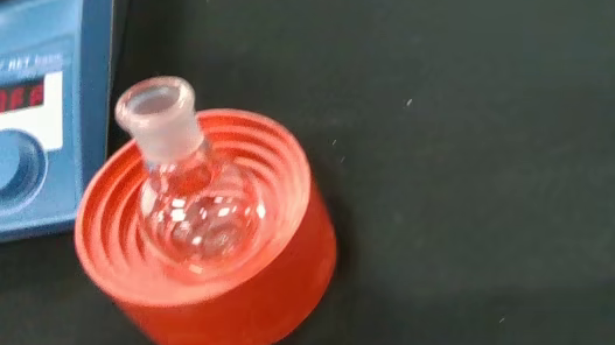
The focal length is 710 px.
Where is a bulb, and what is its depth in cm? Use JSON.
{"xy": [201, 215], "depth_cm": 27.1}
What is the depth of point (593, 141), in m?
0.327
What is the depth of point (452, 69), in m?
0.369
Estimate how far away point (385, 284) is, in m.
0.297
